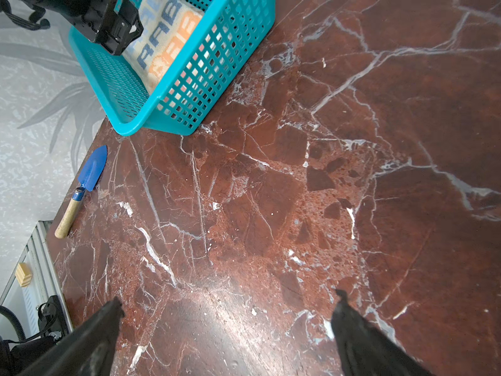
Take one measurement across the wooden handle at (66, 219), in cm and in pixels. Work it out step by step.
Physical span ≈ 8.6 cm
Edges: (58, 238), (75, 200)
Span in the image = sqrt((75 - 58)^2 + (238 - 200)^2) = 42 px
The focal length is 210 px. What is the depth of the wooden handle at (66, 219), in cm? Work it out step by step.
Distance = focal length * physical span / span in the image = 210 * 8.6 / 42 = 43.0 cm
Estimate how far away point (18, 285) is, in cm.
54.2
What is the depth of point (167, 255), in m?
0.308
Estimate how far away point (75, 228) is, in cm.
45.7
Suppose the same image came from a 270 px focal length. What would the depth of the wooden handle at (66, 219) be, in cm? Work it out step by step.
Distance = focal length * physical span / span in the image = 270 * 8.6 / 42 = 55.3 cm
